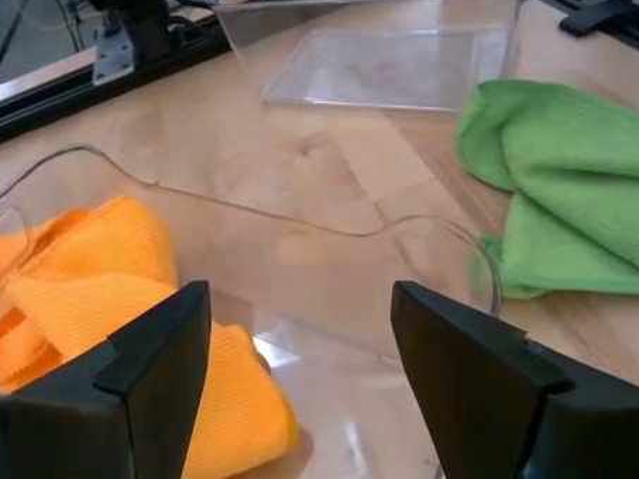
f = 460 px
Question: How much should the end effector move right or left, up or down, and forward or back to get to the green cloth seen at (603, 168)?
Answer: 6.4 inches to the right, 0.2 inches up and 5.2 inches forward, relative to the hand.

